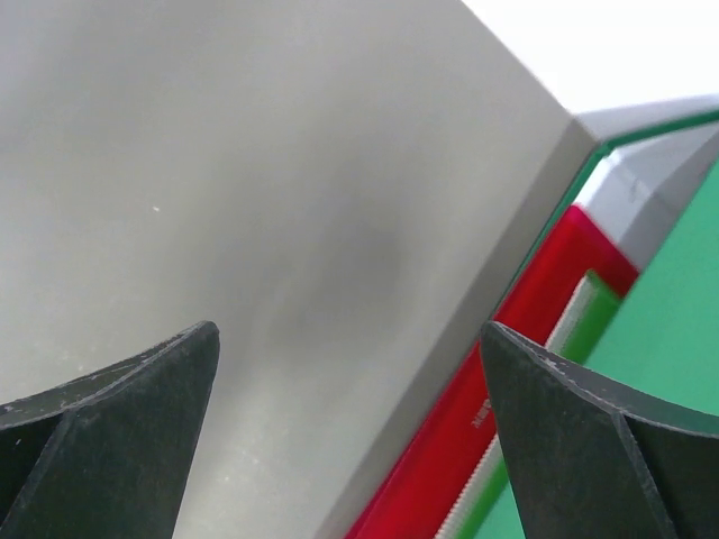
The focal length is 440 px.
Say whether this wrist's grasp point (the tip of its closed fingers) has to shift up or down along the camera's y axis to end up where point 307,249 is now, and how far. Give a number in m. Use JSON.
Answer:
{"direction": "up", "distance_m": 0.030}

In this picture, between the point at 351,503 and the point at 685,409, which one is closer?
the point at 685,409

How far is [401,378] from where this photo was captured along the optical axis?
0.702ft

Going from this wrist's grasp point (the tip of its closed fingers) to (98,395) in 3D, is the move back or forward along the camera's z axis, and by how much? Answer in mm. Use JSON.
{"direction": "back", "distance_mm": 64}

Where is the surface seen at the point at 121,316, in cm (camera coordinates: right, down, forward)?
(-9.4, 1.7, 17.4)

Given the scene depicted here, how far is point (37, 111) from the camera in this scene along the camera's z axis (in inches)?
6.30

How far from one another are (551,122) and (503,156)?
35mm

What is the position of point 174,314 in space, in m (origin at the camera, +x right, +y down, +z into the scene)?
(-0.076, 0.017, 0.180)

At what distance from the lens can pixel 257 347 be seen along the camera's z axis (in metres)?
0.191

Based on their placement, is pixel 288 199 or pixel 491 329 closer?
pixel 491 329

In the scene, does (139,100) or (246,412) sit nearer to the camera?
(139,100)

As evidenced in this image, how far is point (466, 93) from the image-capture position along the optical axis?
21.5 centimetres

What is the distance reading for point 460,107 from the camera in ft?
0.703

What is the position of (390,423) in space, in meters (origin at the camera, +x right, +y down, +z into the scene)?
(0.015, 0.073, 0.214)

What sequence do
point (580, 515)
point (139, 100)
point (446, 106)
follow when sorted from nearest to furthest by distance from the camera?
point (580, 515) < point (139, 100) < point (446, 106)

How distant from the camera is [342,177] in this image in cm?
19.8

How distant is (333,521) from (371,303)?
0.106m

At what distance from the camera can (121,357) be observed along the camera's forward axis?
0.175 metres

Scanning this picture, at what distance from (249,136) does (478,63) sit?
11.9 cm

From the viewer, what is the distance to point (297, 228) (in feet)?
0.634

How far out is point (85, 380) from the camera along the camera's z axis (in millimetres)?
94

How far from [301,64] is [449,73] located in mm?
73

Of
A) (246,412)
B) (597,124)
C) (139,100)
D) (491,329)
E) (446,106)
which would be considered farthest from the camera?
(597,124)

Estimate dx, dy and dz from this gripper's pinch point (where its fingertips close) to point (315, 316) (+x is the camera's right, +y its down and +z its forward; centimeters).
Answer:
(-1.6, -0.1, 4.9)

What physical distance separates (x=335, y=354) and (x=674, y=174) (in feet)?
0.670

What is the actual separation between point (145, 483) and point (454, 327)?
0.157 m

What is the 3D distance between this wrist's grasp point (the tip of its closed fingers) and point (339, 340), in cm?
5.5
